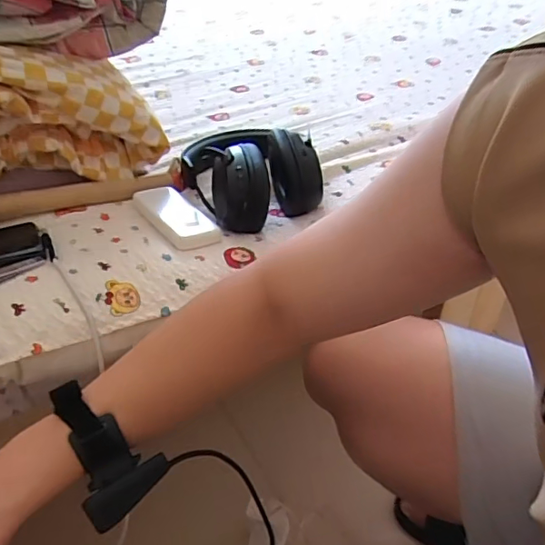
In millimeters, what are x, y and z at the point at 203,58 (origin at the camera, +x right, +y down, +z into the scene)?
(-158, -482, 1204)

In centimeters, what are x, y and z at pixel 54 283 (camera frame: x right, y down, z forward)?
(-20.8, 1.1, 48.8)

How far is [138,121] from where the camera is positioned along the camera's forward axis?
65.3 centimetres

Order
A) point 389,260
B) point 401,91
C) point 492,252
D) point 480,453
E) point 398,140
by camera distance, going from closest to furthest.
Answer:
point 492,252, point 389,260, point 480,453, point 398,140, point 401,91

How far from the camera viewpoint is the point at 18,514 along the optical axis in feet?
1.181

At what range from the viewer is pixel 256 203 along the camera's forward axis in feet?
1.921

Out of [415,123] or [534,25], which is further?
[534,25]

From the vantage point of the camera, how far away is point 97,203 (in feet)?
2.104

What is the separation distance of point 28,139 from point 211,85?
1.711 ft

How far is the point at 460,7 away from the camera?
157.5 centimetres

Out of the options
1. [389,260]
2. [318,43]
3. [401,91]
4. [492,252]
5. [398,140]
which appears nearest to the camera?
[492,252]

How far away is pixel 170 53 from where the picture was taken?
122.2 cm

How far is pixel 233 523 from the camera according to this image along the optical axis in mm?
809

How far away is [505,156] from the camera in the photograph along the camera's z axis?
10.26 inches

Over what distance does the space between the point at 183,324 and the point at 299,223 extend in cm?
24.9

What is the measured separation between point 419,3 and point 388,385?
1428mm

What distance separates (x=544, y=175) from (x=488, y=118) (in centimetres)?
4.5

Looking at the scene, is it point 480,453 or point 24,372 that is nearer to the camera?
point 24,372

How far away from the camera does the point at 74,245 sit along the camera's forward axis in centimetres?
55.3

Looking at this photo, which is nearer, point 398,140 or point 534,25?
point 398,140

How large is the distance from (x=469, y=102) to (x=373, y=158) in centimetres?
47.9

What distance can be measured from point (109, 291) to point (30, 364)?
3.80 inches

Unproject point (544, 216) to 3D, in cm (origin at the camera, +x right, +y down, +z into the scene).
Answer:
(12.8, -2.6, 25.3)
